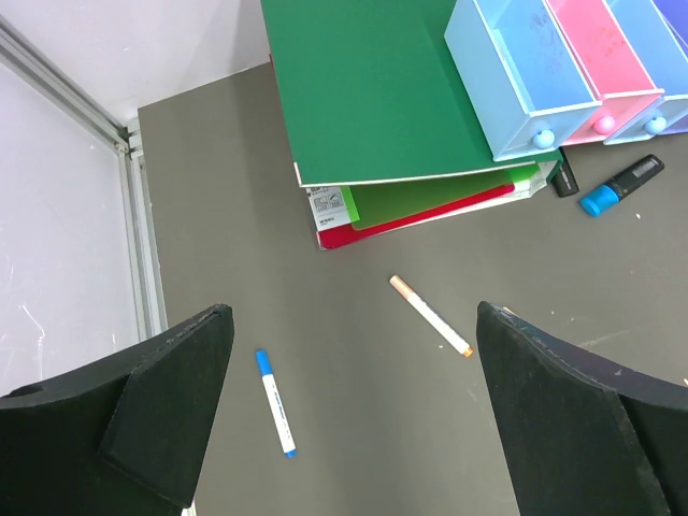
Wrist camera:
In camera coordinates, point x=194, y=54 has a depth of 23 inches.
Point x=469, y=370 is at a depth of 18 inches.
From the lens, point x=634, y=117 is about 17 inches away.
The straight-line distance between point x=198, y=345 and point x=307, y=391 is 15 inches.
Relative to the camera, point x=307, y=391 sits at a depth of 19 inches.
